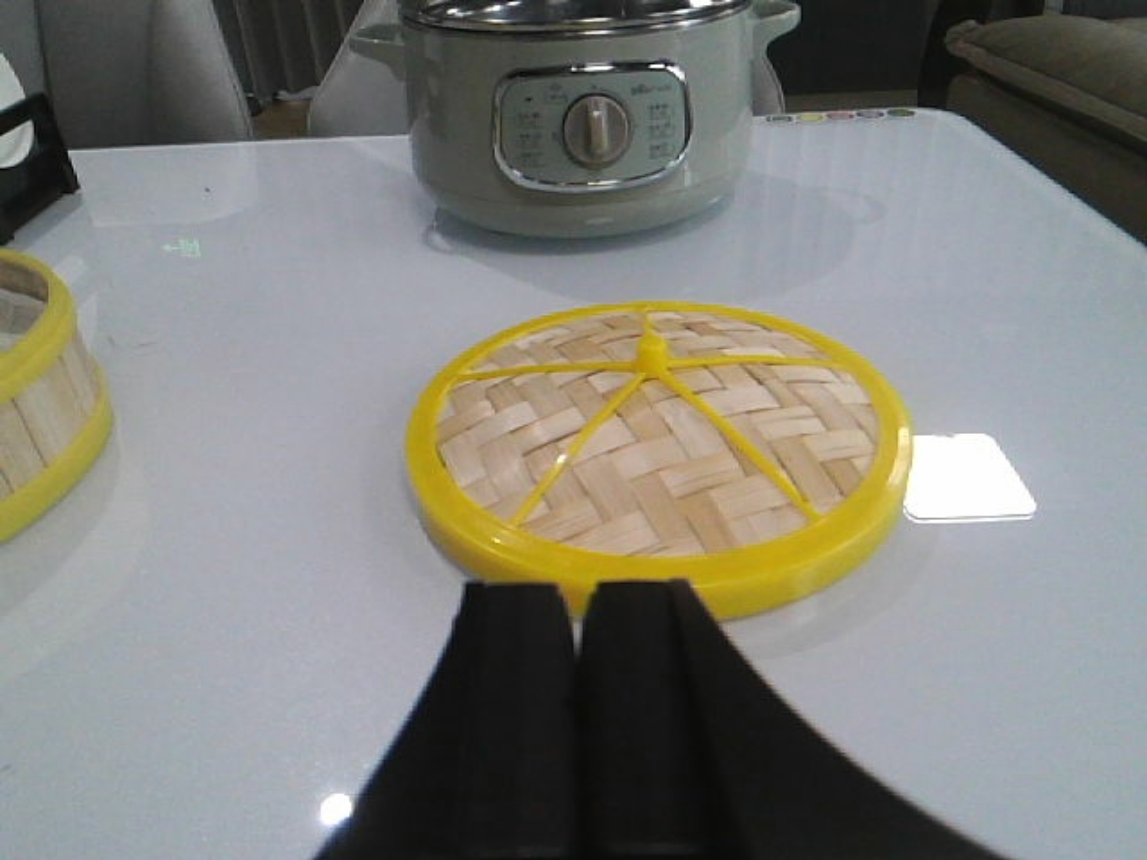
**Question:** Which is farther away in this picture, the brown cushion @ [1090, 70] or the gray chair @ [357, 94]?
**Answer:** The brown cushion.

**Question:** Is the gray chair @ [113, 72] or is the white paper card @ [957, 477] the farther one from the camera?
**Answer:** The gray chair.

